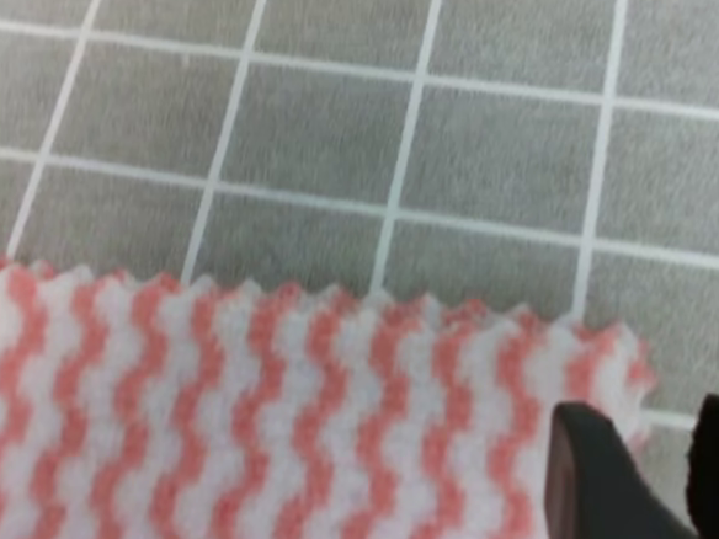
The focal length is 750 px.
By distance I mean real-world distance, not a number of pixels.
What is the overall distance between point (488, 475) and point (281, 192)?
0.085 metres

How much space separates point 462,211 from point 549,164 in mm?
24

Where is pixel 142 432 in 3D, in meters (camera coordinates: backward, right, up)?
(-0.169, -0.049, -0.037)

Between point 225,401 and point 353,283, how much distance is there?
41mm

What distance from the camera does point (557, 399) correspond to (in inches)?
6.45

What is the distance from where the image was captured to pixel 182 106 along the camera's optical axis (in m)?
0.200

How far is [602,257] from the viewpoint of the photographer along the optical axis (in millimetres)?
178

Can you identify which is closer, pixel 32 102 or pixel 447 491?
pixel 447 491

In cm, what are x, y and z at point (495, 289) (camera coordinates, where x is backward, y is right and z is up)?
(-17.8, 3.2, -0.5)

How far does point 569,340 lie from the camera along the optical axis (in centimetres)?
16.9

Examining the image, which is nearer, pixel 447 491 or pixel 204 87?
pixel 447 491

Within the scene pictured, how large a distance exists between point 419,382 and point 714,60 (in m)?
0.110

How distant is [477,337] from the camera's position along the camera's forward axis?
0.556 ft

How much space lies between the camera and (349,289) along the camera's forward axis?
181 millimetres

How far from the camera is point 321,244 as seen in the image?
184 mm

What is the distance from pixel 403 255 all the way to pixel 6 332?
9.7cm

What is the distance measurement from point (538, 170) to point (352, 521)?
0.094 meters

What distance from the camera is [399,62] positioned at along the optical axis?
198 millimetres

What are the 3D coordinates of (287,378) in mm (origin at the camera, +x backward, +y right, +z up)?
(-170, -17, -25)

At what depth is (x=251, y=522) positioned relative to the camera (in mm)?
159
